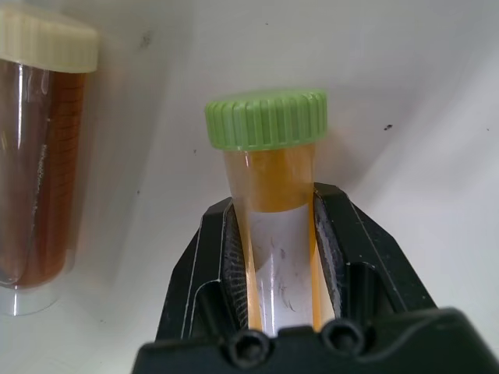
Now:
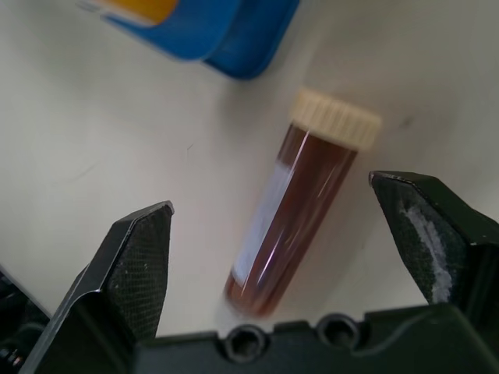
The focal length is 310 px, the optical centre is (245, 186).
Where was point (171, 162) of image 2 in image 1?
out of view
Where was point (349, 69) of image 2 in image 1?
out of view
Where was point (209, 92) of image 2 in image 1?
out of view
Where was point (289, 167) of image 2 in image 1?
moved
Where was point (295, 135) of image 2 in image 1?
moved
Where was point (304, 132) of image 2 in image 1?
moved
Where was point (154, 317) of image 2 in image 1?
on the gripper
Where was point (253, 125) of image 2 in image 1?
out of view
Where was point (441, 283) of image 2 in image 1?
on the gripper
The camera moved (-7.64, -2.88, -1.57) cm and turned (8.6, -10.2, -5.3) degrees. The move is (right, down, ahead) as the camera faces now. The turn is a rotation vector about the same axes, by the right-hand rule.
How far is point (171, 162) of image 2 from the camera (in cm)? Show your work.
Match in image 1: out of view, so can't triangulate
Depth by eye ≈ 16.2 cm
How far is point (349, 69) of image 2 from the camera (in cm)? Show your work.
Match in image 1: out of view, so can't triangulate
Depth by eye ≈ 11.9 cm
